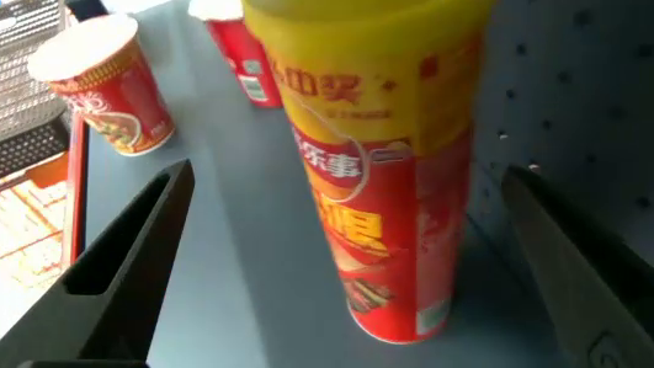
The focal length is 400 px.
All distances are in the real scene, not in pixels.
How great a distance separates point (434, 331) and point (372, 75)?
7.22 inches

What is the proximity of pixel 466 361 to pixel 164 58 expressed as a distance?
47.5 cm

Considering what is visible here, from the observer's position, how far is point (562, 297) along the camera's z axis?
0.09 metres

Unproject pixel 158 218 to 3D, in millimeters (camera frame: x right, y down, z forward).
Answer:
(-40, 8, 95)

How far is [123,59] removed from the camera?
1.065 ft

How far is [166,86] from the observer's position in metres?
0.47

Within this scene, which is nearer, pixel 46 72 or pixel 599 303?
pixel 599 303

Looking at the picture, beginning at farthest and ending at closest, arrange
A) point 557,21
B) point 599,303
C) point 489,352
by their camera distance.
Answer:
1. point 489,352
2. point 557,21
3. point 599,303

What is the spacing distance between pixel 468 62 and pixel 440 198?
0.05 meters

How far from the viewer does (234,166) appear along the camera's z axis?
0.36 m

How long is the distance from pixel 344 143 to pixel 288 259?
19.0cm

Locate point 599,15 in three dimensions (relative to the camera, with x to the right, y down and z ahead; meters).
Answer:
(0.089, -0.055, 0.132)

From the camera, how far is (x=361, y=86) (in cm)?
10.2

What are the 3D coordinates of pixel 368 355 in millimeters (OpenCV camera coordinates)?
(25, 102, 239)

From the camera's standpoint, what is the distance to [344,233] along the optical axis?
0.16 meters

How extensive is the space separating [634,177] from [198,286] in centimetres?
26.8

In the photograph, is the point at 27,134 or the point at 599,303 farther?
the point at 27,134

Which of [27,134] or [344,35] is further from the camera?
[27,134]

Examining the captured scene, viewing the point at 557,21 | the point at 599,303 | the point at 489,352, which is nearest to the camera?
the point at 599,303

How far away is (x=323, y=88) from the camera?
10.6cm

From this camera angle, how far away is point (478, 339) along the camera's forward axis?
0.758 feet

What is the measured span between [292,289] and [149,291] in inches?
7.71

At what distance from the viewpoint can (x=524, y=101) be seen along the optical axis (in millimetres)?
182
